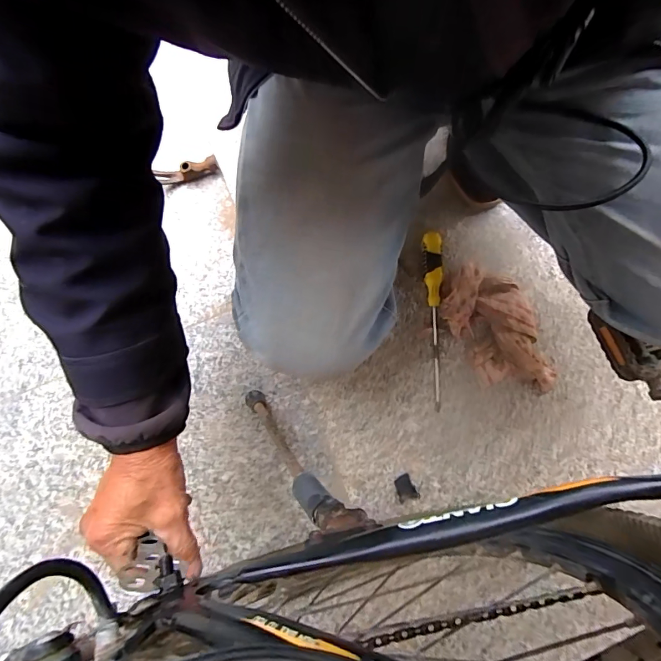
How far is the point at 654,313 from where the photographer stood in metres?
0.363

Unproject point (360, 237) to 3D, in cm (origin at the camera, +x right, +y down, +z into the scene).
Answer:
(2.7, -8.3, 35.1)

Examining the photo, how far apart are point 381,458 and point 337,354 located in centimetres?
25.2

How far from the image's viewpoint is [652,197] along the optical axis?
336mm

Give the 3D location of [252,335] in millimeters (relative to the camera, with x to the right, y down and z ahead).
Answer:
(-72, 3, 378)

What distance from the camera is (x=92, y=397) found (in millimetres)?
314

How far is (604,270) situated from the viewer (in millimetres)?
387

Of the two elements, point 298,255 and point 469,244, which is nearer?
point 298,255

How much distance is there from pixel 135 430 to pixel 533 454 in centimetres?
50.3

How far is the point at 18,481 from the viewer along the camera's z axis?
561 millimetres

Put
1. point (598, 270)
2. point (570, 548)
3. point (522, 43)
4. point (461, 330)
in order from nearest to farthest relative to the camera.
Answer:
point (522, 43) < point (570, 548) < point (598, 270) < point (461, 330)

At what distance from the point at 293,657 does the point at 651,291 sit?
0.394 meters

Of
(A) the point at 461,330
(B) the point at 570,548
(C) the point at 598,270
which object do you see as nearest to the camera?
(B) the point at 570,548

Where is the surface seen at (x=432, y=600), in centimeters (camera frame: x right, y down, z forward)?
(12.9, 33.6, 54.8)

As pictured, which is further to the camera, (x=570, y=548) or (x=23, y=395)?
(x=23, y=395)

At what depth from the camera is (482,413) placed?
577 millimetres

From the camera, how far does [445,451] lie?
0.571 m

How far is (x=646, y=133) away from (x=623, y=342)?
0.235 meters

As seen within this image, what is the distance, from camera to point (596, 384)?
58.3 centimetres

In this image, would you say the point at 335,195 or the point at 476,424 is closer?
the point at 335,195

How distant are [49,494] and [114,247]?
0.441 m

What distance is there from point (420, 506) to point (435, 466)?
5.3 centimetres

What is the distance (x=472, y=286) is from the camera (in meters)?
0.563
